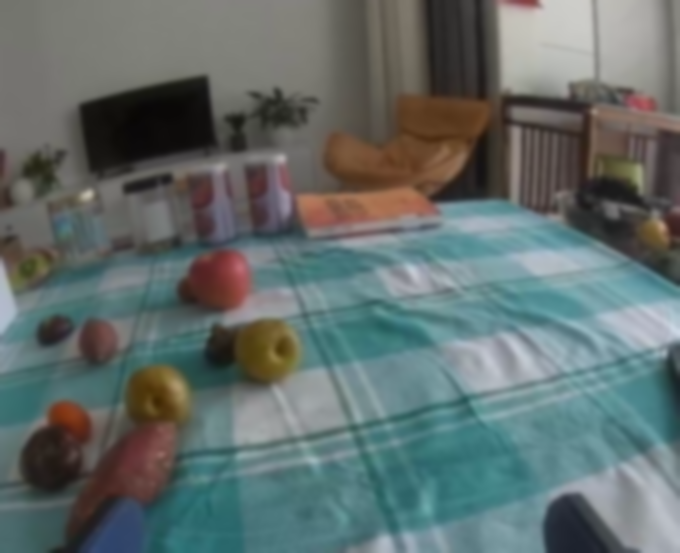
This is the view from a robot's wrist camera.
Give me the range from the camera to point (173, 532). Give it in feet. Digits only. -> 0.7
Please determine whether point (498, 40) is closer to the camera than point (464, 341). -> No.
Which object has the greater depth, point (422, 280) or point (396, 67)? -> point (396, 67)
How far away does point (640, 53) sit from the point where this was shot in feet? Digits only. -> 8.2
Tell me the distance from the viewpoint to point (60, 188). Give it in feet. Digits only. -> 8.9
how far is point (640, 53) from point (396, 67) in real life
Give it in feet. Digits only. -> 5.6
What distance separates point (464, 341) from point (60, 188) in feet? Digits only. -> 10.2
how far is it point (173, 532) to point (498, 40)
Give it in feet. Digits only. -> 8.9
